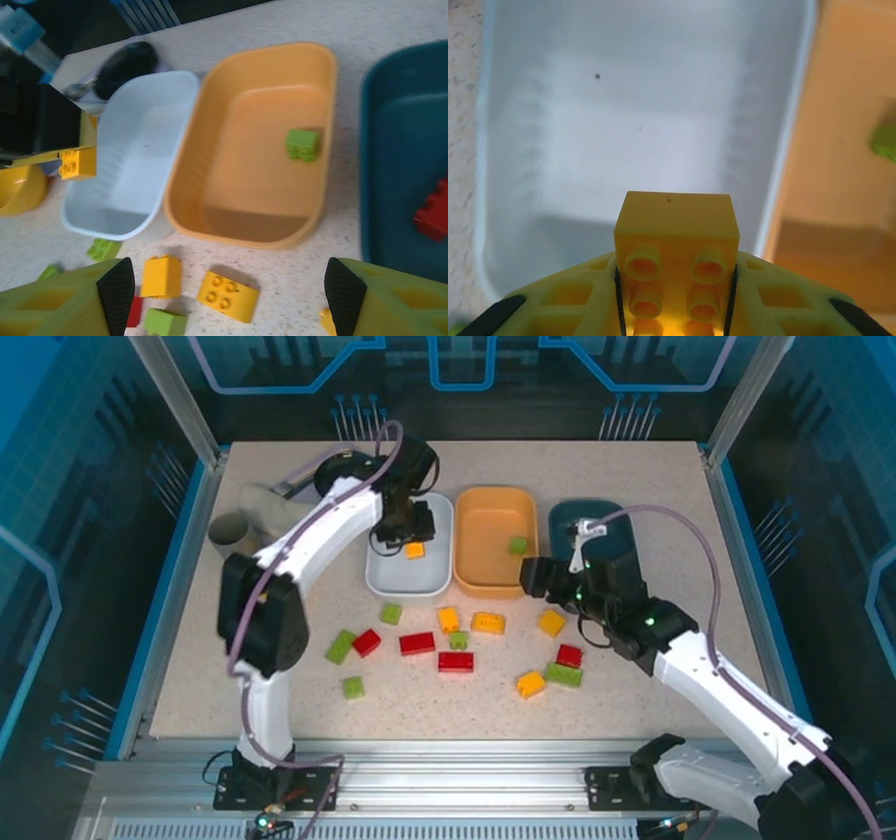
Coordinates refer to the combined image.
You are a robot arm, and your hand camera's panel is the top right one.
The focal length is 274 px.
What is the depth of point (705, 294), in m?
0.076
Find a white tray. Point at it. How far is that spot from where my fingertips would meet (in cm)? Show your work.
Where the fingertips would meet: pixel (675, 267), depth ≈ 9.3 cm
White tray: pixel (553, 140), depth ≈ 19.8 cm
Forward = object depth - fingertip depth = 19.8 - 9.3 = 10.5 cm
Right of the fingertips ≈ -8.8 cm
Down from the fingertips ≈ -5.4 cm
Total distance = √(forward² + right² + down²) = √(10.5² + (-8.8)² + (-5.4)²) = 14.7 cm
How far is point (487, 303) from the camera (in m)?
0.214
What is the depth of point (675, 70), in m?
0.201
